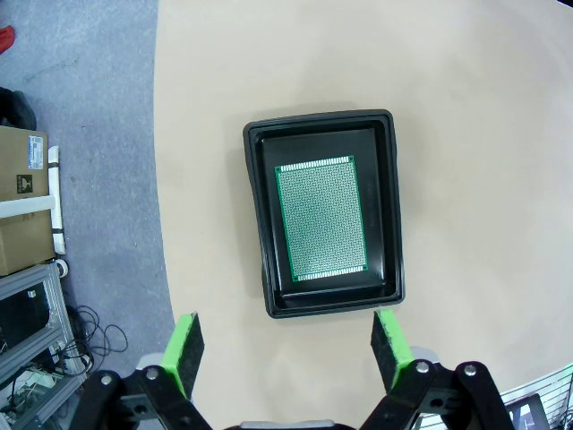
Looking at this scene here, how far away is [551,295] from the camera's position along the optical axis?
0.34 meters

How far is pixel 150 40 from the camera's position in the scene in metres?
1.10

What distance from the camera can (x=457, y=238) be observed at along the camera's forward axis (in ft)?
1.07

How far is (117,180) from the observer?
1.18m

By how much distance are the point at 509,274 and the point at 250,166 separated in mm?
336

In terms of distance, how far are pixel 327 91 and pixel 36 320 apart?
1406 millimetres

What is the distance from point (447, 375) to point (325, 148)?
0.25 m

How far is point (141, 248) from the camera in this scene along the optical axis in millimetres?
1220

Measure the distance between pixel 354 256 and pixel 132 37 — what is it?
1.33 meters

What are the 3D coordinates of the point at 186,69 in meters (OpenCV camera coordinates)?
(-0.107, -0.160, 0.307)

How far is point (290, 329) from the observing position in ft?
1.12

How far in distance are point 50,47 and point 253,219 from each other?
1.58 metres

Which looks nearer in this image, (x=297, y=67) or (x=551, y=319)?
(x=297, y=67)

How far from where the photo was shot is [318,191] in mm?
319

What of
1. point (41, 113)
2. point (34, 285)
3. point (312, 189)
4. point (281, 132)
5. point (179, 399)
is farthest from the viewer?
point (41, 113)

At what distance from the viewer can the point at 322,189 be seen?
1.046ft

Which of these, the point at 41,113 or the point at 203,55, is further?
the point at 41,113

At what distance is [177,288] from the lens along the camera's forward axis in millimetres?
338

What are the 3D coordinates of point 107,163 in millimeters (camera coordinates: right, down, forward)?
(-734, -230, 1170)

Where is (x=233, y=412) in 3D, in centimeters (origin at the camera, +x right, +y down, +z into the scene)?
(-6.9, 24.8, 36.1)

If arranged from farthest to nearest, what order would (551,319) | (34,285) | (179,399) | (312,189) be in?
(34,285) → (551,319) → (312,189) → (179,399)

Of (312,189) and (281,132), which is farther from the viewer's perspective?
(312,189)

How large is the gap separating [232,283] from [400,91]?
0.27 m
